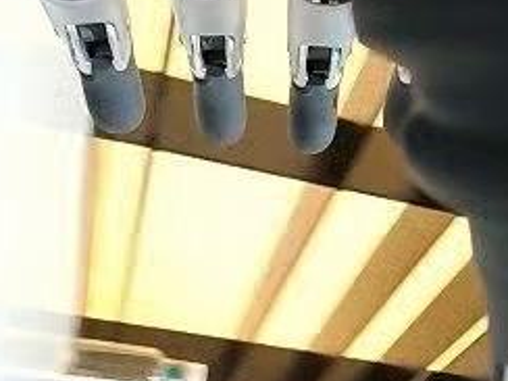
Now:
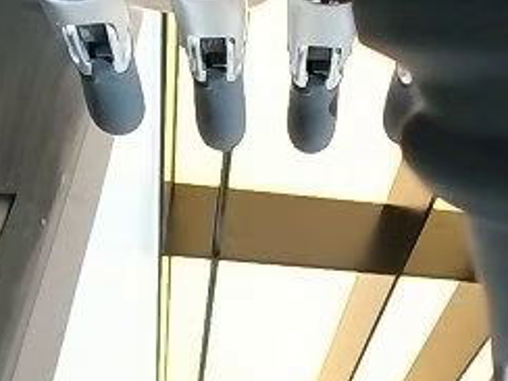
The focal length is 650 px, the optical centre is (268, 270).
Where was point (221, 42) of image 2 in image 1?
on the gripper
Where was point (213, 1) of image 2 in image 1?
on the gripper
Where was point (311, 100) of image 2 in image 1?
on the gripper
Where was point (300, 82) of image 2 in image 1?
on the gripper
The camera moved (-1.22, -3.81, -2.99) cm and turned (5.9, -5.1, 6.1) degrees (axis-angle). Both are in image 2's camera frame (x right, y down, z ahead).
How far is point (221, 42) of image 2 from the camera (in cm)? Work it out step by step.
In image 1: it moves with the camera, so can't triangulate
Estimated depth ≈ 16.3 cm
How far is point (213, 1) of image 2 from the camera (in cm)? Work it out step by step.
In image 1: it moves with the camera, so can't triangulate
Estimated depth ≈ 14.9 cm
